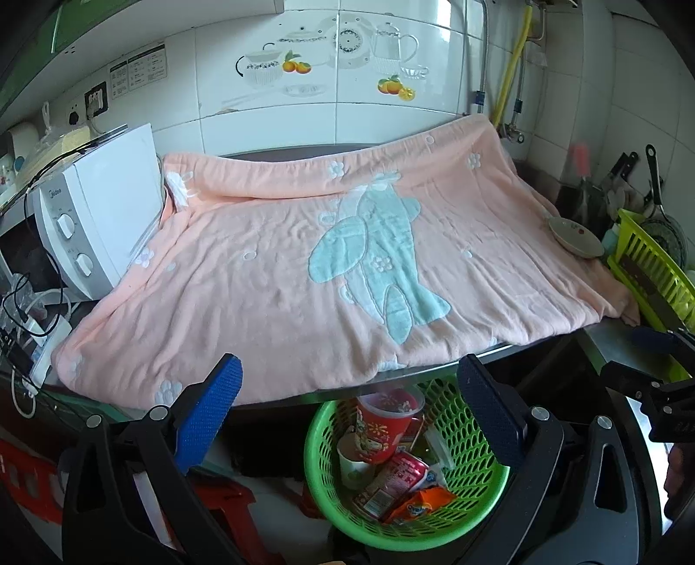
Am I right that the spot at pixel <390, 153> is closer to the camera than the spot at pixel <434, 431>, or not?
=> No
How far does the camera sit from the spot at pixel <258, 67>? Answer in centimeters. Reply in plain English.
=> Approximately 42.6 centimeters.
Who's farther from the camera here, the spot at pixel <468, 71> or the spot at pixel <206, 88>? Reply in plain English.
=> The spot at pixel <468, 71> is the farther one.
